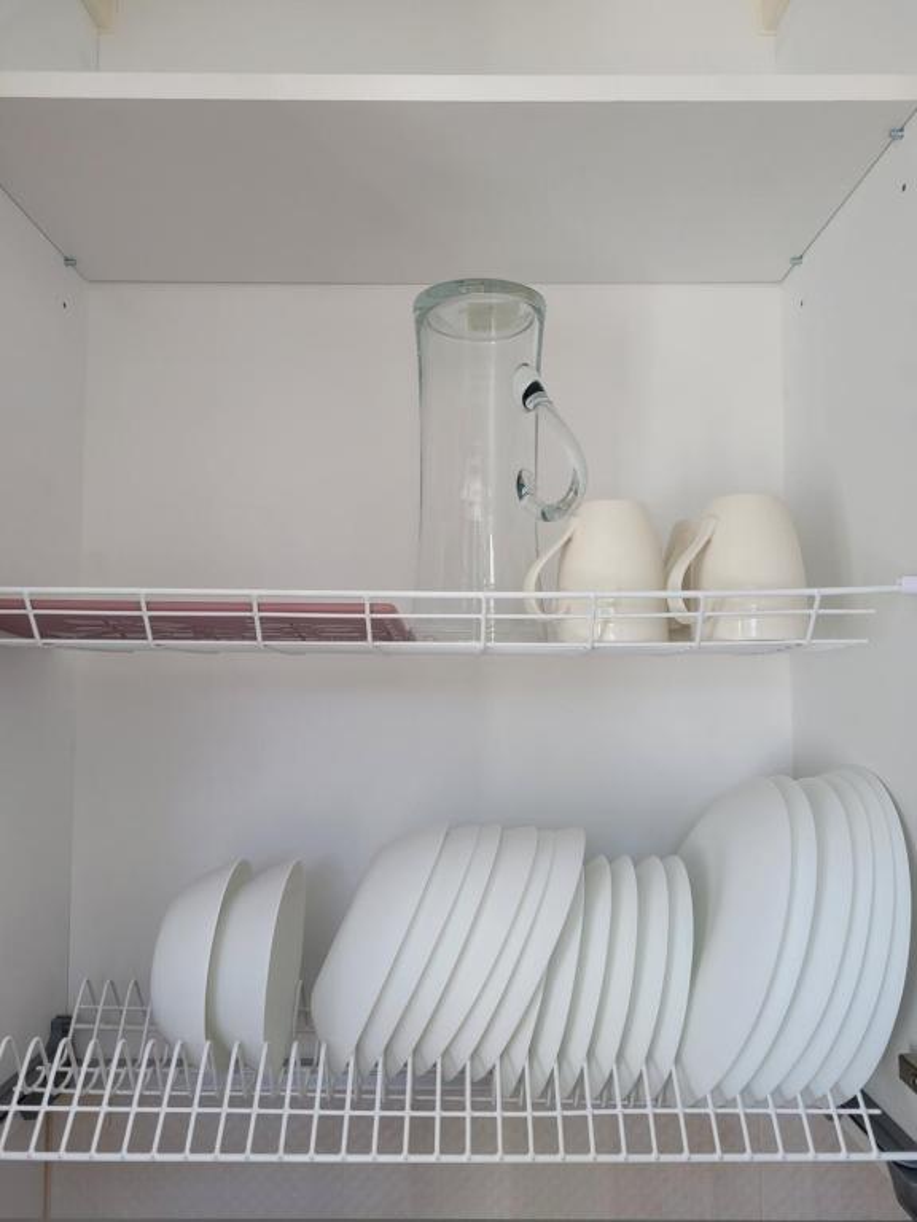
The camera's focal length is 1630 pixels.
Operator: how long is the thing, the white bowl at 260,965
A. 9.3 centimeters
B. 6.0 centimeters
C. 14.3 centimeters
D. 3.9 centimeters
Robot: C. 14.3 centimeters
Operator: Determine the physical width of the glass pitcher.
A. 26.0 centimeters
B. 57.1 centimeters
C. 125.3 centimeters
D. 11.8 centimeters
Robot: D. 11.8 centimeters
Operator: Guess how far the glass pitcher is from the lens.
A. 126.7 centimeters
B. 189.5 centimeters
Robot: A. 126.7 centimeters
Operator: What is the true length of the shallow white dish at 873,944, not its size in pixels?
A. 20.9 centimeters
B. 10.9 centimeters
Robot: A. 20.9 centimeters
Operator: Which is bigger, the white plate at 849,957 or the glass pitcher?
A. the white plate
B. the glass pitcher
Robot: B. the glass pitcher
